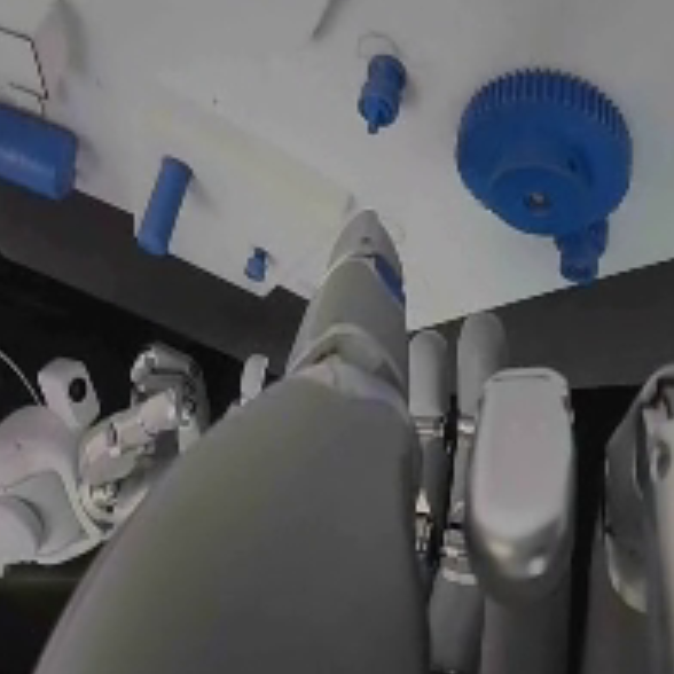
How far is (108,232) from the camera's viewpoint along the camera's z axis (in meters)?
0.382

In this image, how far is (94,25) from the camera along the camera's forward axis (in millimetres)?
161

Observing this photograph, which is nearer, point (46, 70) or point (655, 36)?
point (655, 36)

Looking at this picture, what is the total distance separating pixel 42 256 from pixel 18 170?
13.33 inches

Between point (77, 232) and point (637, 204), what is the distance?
435mm

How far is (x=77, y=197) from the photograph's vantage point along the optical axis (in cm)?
32.9

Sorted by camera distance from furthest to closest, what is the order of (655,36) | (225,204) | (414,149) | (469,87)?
(225,204) > (414,149) > (469,87) > (655,36)

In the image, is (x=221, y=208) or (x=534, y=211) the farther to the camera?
(x=221, y=208)

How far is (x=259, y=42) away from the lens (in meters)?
0.157

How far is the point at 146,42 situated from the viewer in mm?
167

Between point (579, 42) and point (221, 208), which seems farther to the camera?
point (221, 208)

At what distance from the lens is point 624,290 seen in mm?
218

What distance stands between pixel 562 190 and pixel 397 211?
0.299 ft

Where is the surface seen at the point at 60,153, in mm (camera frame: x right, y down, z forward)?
(-152, -87, 228)

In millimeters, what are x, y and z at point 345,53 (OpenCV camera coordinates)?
(3, -80, 154)

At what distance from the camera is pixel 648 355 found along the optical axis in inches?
9.12

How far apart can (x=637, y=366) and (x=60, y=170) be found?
34.2 cm

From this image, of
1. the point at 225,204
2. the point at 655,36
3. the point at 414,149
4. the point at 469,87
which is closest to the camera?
the point at 655,36

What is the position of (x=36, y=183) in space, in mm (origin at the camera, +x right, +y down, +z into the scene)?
(-169, -74, 228)

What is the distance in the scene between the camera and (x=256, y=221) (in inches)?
9.94

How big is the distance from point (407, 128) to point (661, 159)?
0.315 feet

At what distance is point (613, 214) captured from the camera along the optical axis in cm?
17.6

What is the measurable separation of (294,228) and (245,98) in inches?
2.88
